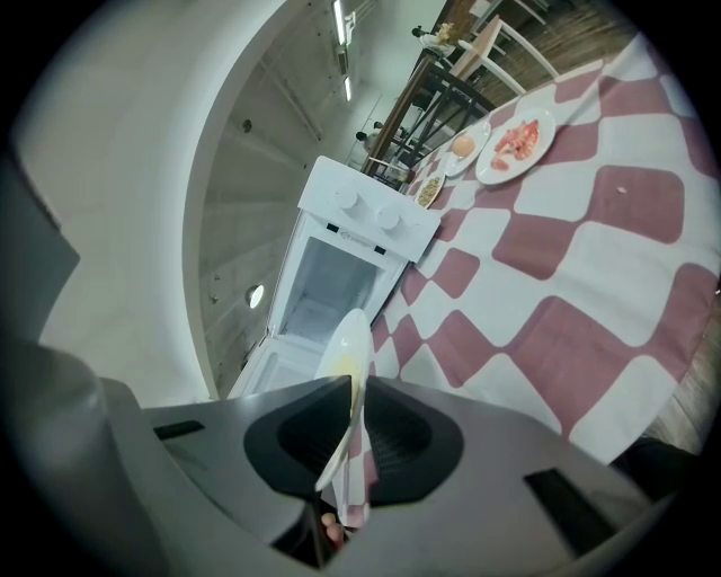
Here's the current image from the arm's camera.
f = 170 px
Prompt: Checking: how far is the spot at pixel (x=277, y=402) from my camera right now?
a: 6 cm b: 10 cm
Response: a: 6 cm

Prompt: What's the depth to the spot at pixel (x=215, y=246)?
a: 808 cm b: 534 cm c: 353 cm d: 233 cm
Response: d: 233 cm

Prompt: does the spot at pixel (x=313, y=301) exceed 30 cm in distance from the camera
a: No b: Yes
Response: b: Yes

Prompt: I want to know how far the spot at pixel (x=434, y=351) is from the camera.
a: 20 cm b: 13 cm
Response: a: 20 cm

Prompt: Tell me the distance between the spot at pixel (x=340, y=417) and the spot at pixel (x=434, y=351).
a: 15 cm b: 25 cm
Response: a: 15 cm

